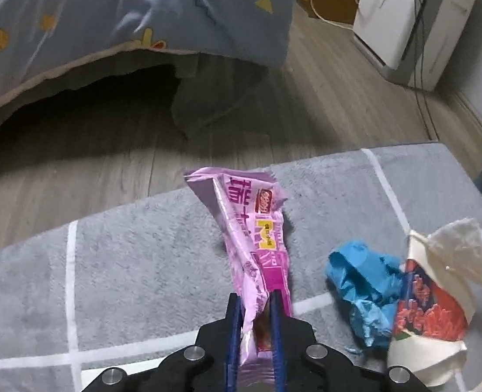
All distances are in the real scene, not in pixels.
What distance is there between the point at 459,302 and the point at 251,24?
460 millimetres

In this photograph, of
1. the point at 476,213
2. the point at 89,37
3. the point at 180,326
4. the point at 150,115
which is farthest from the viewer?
the point at 150,115

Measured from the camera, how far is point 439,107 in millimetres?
725

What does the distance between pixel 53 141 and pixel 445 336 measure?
0.806 meters

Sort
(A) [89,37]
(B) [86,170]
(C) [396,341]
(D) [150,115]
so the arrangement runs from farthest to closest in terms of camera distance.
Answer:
(D) [150,115]
(B) [86,170]
(A) [89,37]
(C) [396,341]

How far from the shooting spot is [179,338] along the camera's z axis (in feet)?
0.442

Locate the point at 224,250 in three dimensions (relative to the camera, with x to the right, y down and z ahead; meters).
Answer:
(-0.011, 0.034, 0.167)

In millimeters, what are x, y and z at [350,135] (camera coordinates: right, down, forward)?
(249, -145, 577)

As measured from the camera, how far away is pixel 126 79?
2.346 feet

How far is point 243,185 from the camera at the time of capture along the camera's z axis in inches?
5.93

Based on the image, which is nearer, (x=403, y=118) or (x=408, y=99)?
(x=403, y=118)

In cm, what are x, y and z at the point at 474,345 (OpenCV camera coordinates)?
(17.4, 10.3, 11.8)

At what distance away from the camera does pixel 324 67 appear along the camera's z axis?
2.545ft

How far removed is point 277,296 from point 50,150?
27.14 inches

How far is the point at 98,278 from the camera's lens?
0.153 metres

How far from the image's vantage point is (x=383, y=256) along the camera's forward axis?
128 mm

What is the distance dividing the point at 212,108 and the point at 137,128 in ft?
0.589

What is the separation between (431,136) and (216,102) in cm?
58.4

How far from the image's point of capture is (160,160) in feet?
1.703

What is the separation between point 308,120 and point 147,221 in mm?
515

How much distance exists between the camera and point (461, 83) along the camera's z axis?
0.668 m

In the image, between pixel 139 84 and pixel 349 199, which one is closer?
pixel 349 199

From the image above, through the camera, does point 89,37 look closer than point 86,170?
Yes
